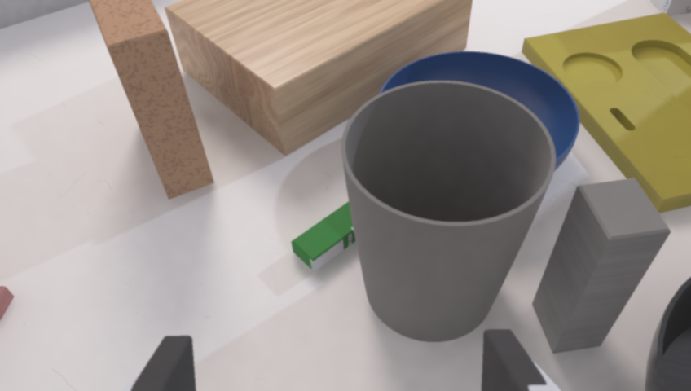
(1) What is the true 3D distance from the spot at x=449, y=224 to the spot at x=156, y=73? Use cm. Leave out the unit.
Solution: 15.7
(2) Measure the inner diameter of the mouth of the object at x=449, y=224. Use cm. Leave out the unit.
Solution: 7.2
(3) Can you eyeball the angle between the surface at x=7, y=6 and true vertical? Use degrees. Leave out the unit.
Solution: 0
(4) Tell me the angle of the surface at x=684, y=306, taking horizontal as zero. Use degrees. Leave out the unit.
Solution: 76
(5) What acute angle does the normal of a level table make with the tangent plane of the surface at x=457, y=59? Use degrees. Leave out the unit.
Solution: 5
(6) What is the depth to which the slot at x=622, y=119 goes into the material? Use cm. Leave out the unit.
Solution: 0.7
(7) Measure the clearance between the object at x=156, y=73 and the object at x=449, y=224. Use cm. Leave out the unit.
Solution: 9.5
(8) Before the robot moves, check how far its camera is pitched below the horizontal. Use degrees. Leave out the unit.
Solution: 48
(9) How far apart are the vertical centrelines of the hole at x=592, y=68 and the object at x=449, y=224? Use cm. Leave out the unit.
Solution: 19.0
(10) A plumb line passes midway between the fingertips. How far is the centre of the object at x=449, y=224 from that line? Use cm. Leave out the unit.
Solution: 10.2
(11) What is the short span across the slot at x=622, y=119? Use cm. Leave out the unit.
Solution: 0.6
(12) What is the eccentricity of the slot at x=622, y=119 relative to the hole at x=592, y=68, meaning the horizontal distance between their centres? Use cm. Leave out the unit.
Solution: 4.9
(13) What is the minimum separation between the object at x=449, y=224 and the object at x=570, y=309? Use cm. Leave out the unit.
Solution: 1.0
